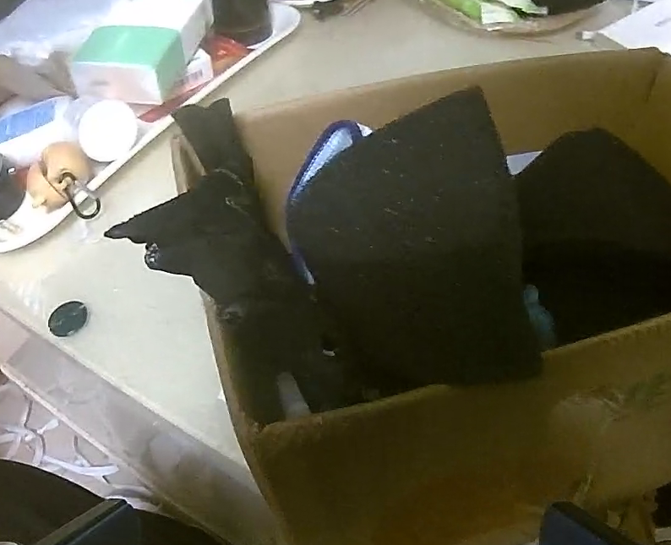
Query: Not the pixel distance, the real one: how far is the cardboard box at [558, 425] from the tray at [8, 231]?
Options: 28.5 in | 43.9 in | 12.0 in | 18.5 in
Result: 18.5 in
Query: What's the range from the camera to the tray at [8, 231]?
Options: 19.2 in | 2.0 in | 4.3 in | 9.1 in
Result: 19.2 in
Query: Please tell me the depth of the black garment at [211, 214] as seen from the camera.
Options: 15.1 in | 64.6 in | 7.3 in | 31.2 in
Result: 7.3 in
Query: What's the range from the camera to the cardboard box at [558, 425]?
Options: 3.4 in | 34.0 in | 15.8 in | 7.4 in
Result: 7.4 in
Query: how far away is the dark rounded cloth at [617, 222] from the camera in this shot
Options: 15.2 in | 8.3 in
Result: 8.3 in
